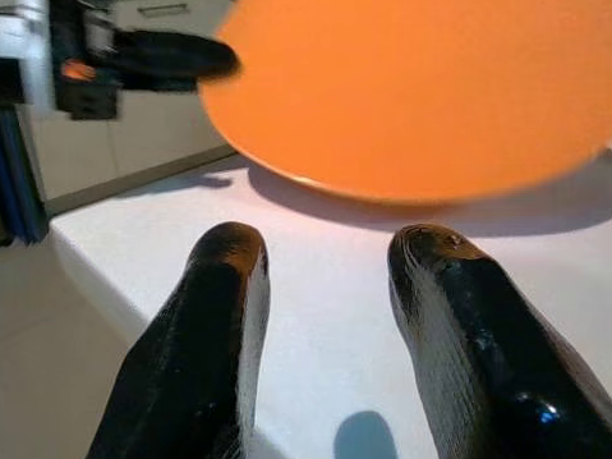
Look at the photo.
The spot at x=125, y=292 appears at a camera distance of 220 millimeters.
Between the spot at x=293, y=402 and the spot at x=73, y=85, the nearer to the camera turns out to be the spot at x=293, y=402.
The range from the camera to the spot at x=530, y=251 is 243 millimeters.
The spot at x=231, y=313 lies at roughly 69 millimeters from the camera.
